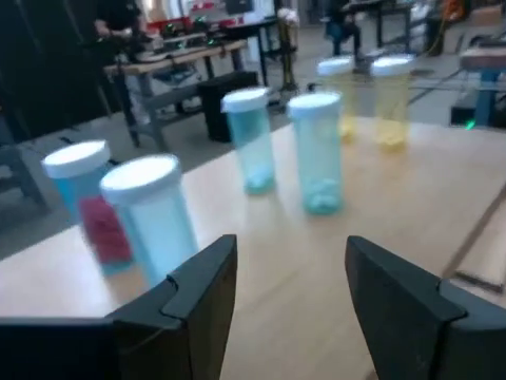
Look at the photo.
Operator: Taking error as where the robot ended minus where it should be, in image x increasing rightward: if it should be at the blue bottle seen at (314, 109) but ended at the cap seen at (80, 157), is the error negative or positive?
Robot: negative
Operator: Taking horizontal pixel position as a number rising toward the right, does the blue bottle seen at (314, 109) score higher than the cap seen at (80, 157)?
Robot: yes
